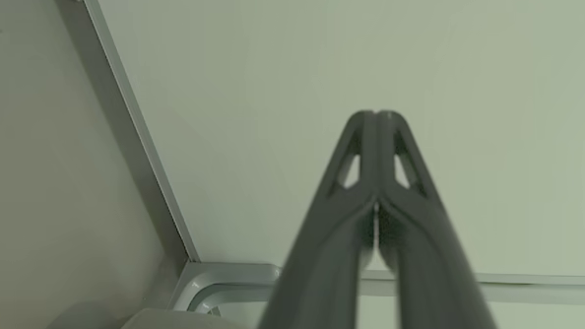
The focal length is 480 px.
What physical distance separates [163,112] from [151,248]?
0.32 m

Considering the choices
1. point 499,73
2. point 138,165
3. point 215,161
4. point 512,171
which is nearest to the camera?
point 499,73

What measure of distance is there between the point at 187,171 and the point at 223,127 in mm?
122

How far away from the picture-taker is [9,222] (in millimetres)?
657

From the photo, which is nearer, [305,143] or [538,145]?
[538,145]

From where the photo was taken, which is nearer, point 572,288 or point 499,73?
point 499,73

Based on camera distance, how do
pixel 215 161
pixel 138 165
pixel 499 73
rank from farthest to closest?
pixel 138 165 → pixel 215 161 → pixel 499 73

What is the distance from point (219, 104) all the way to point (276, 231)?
271 mm

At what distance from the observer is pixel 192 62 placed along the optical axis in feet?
2.25

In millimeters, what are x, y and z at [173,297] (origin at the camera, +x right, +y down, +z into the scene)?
(-214, 244, 968)

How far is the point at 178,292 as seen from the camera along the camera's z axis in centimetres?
97.4

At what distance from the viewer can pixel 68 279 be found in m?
0.76

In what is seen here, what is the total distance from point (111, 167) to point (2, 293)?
0.25 meters

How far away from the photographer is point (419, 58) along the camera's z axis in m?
0.60

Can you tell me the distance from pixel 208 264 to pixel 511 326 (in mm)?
585

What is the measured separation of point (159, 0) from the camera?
634 mm

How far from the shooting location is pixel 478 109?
62.9 centimetres

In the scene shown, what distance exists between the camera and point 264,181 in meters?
0.81

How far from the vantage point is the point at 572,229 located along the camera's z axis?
2.398 ft

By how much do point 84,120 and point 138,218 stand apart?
22.3 cm

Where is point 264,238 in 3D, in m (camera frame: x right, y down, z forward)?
(-0.045, 0.130, 0.903)

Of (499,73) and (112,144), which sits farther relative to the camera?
(112,144)

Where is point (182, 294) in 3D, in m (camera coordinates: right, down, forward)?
(-0.199, 0.238, 0.972)
